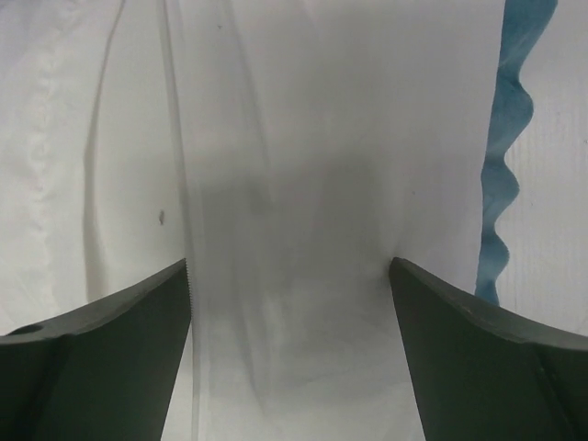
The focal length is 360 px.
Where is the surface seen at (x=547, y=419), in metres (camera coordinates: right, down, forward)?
(0.043, 0.034, 0.062)

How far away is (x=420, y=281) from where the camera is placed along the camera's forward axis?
117mm

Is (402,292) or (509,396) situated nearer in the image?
(509,396)

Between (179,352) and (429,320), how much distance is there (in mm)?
86

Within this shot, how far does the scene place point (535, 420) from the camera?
0.212 feet

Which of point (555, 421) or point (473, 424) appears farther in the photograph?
point (473, 424)

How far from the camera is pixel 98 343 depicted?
77mm

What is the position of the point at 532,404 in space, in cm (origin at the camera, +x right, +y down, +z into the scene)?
(4.1, 3.2, 6.3)

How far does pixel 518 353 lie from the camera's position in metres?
0.065

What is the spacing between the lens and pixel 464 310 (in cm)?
9.1

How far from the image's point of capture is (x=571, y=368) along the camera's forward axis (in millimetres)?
53

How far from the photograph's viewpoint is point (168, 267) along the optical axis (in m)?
0.129

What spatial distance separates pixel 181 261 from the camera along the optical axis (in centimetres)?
13.7

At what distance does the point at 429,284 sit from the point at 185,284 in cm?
8.6

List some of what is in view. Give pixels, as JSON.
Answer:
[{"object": "frill", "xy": [514, 110]}]

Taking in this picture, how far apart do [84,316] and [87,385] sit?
1.9 centimetres
